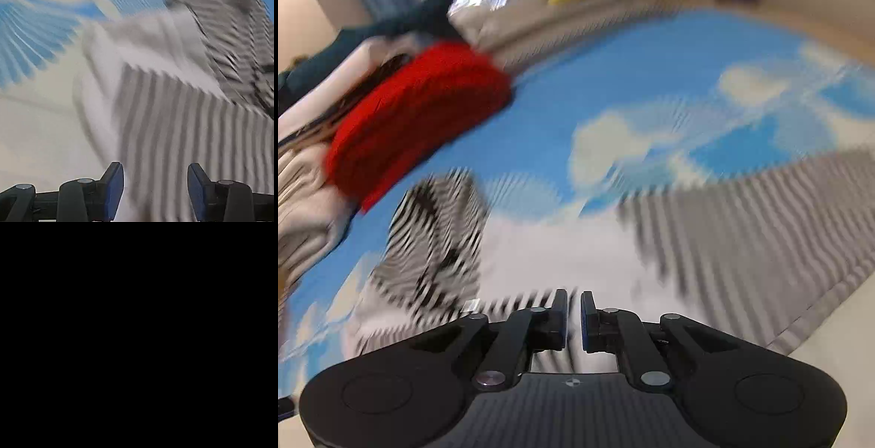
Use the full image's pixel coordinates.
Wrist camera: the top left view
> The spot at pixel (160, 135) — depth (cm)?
That's 28.1 cm.
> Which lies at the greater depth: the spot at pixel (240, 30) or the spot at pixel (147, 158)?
The spot at pixel (240, 30) is further away.
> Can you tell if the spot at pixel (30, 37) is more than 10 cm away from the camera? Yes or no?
Yes
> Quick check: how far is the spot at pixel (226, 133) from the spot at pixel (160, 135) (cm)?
roughly 8.2 cm
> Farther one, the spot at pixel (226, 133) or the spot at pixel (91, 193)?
Looks like the spot at pixel (226, 133).
